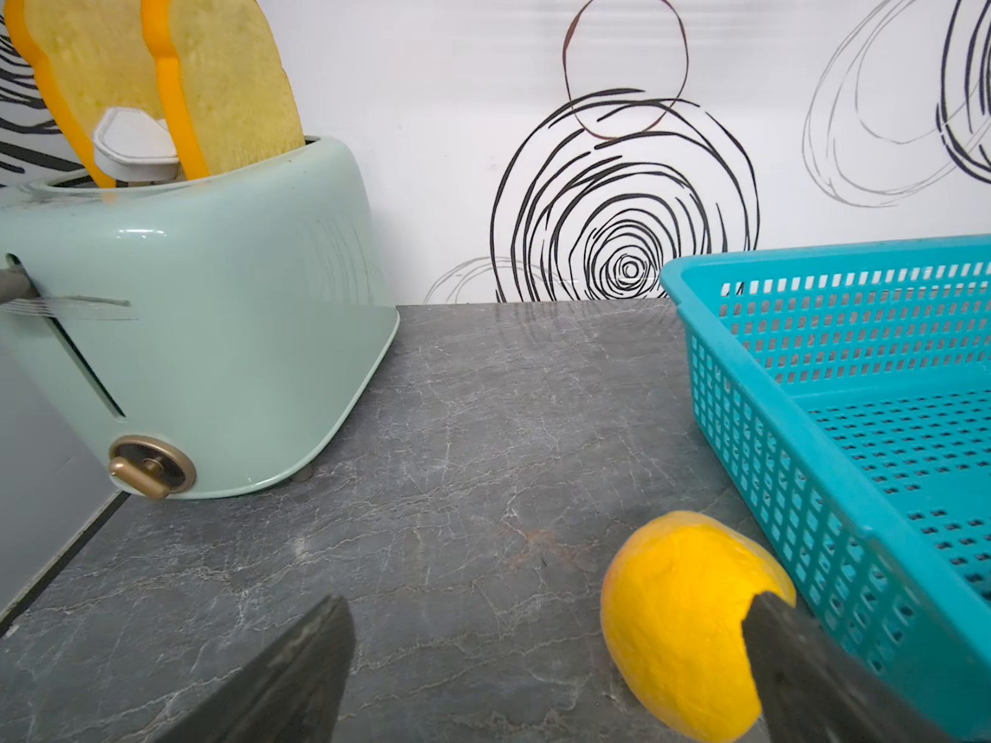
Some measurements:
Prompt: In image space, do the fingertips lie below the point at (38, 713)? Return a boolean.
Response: false

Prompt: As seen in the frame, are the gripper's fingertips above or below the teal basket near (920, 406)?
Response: below

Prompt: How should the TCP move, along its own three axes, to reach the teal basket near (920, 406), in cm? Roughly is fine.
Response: right: 29 centimeters, down: 8 centimeters, forward: 21 centimeters

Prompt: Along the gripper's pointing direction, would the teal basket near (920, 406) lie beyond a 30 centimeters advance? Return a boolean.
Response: false

